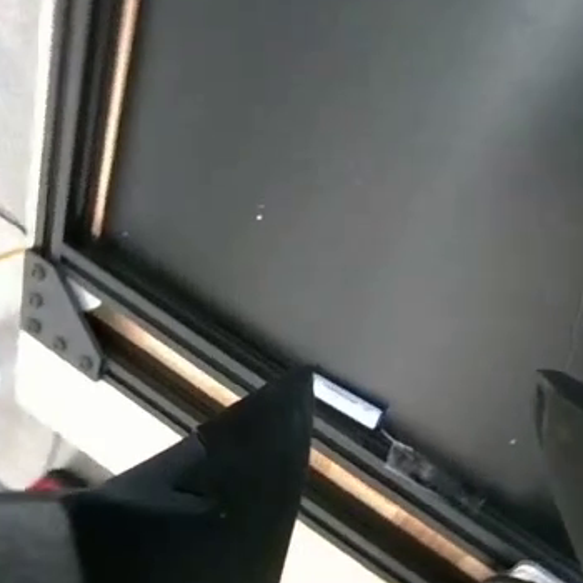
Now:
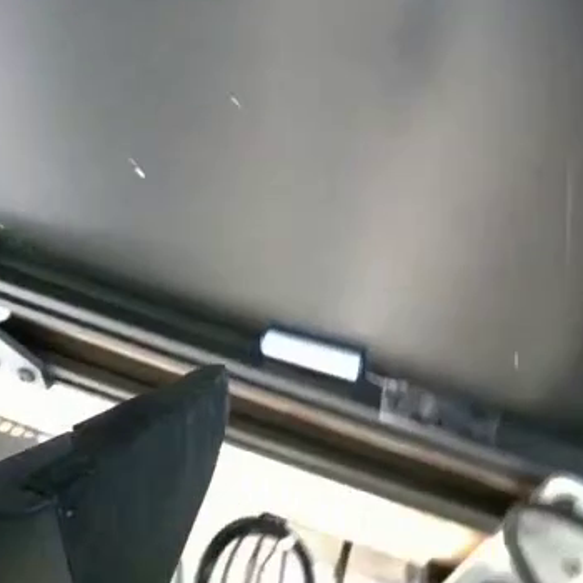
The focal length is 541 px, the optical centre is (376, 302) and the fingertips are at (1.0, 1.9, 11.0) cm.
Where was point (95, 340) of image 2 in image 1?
[158, 346]
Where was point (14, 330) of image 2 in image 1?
[91, 322]
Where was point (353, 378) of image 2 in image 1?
[371, 427]
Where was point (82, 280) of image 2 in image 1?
[171, 293]
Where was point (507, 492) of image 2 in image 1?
[474, 577]
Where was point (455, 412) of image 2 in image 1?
[449, 481]
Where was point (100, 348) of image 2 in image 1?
[157, 356]
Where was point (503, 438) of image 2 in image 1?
[485, 517]
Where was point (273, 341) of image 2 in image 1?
[314, 380]
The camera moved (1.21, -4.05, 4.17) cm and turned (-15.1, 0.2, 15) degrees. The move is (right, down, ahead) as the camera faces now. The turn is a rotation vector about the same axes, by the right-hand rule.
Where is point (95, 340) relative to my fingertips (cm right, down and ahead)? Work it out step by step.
In image 1: (158, 346)
Lens distortion: small
Corrected for the turn = (158, 346) rotated by (15.1, -0.2, -15) degrees = (156, 260)
Disparity in y = 260 - 340 = -80 px
Pixels from centre = 260 - 302 = -42 px
Depth = (focal length * move down - pixels from centre * move ahead) / disparity = (541 * (-4.05) - (-42) * 4.17) / (-80) = (-2191.05 - (-175.14)) / (-80) = -2015.91 / (-80) = 25.2 cm
Right of the camera = (x - centre x) * depth / focal length = (95 - 376) * 25.2 / 541 = -13.1 cm
Down from the camera = (y - centre y) * depth / focal length = (340 - 302) * 25.2 / 541 = 1.8 cm
Offset = (right, down, depth) - fingertips = (-13.1, 1.8, 25.2) - (1.0, 1.9, 11.0) = (-14.1, -0.1, 14.2) cm
Between the fingers? no
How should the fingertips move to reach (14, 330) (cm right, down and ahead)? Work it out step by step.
In image 1: (91, 322)
Lens distortion: small
Corrected for the turn = (91, 322) rotated by (15.1, -0.2, -15) degrees = (83, 254)
Disparity in y = 254 - 330 = -76 px
Pixels from centre = 254 - 302 = -48 px
Depth = (focal length * move down - pixels from centre * move ahead) / disparity = (541 * (-4.05) - (-48) * 4.17) / (-76) = (-2191.05 - (-200.16)) / (-76) = -1990.89 / (-76) = 26.2 cm
Right of the camera ~ -17.7 cm
Down from the camera ~ 1.4 cm
Offset = (right, down, depth) - fingertips = (-17.7, 1.4, 26.2) - (1.0, 1.9, 11.0) = (-18.7, -0.5, 15.2) cm
Between the fingers? no
